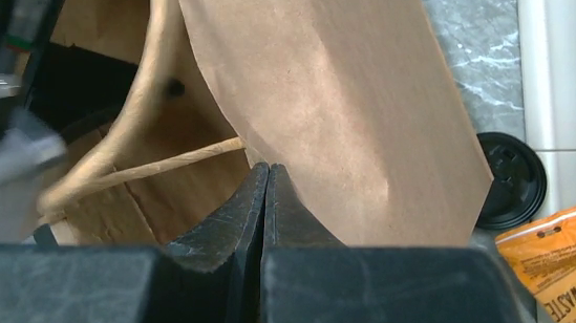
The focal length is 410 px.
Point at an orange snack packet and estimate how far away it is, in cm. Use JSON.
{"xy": [560, 254], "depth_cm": 34.6}
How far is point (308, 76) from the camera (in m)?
0.155
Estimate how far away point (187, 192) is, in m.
0.230
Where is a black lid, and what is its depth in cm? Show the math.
Location: (518, 191)
Opposite edges: (511, 228), (512, 137)
Size in pixels = sqrt((512 - 511)^2 + (228 - 137)^2) = 91 px
True size: about 8.6 cm
Depth = focal length * true size / size in pixels = 410 * 8.6 / 91 = 38.7 cm
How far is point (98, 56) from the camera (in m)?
0.208
